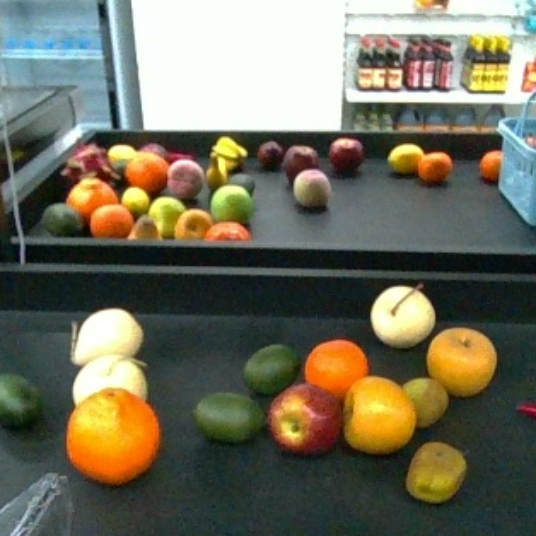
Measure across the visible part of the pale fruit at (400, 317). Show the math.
Physical span ≈ 8.7 cm
Endpoints: (377, 337), (426, 296)
Span in pixels = √((426 − 377)² + (337 − 296)²) = 64 px
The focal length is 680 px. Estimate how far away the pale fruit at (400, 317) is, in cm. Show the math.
Distance = focal length × physical span ÷ span in pixels = 680 × 8.7 ÷ 64 = 92.4 cm
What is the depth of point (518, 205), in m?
1.44
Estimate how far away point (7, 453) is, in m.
0.76
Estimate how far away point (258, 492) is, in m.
0.71
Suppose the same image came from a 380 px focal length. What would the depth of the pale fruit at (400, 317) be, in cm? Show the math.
Distance = focal length × physical span ÷ span in pixels = 380 × 8.7 ÷ 64 = 51.7 cm
